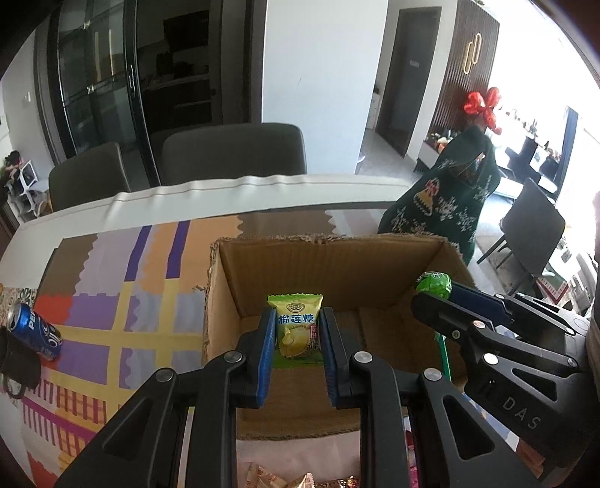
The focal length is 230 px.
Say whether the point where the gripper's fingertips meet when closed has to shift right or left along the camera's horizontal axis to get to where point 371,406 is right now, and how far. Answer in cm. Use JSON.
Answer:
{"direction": "right", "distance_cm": 2.2}

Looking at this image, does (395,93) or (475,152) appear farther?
(395,93)

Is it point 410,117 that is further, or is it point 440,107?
point 410,117

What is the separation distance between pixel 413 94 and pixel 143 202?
316.1 centimetres

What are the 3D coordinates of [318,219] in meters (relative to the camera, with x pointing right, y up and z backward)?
(0.042, 0.070, -0.443)

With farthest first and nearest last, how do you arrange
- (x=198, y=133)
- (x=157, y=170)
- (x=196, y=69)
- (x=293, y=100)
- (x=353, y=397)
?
(x=196, y=69) > (x=157, y=170) > (x=293, y=100) > (x=198, y=133) > (x=353, y=397)

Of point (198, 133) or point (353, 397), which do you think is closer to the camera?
point (353, 397)

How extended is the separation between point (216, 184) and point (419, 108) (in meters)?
2.735

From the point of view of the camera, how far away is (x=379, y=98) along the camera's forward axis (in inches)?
104.23

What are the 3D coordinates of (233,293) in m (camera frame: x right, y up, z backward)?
(-0.069, -0.041, -0.240)

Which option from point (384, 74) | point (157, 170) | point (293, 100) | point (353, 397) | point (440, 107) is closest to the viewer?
point (353, 397)

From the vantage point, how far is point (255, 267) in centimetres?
20.8

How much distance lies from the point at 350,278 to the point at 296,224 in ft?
0.698

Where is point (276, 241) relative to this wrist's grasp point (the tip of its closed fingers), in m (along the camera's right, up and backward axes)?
(-0.016, 0.046, -0.057)

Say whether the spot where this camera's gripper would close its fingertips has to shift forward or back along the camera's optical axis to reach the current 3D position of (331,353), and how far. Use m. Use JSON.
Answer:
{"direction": "back", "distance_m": 0.049}

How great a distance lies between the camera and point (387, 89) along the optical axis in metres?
2.491

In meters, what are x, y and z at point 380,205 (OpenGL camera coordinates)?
(0.191, 0.113, -0.495)

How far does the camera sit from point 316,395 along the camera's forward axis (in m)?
0.234

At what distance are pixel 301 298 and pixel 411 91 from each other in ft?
10.893

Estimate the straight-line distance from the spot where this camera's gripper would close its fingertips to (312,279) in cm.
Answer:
10.4

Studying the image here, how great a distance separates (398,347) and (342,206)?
31.0 cm

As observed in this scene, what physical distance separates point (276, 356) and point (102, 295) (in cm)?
36.8

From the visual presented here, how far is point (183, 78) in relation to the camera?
2.015 m

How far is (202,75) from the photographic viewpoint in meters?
2.057

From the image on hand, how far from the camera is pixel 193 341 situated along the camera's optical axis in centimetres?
26.7

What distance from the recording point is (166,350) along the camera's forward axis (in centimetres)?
25.3

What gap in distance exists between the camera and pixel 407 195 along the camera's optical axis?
0.336 meters
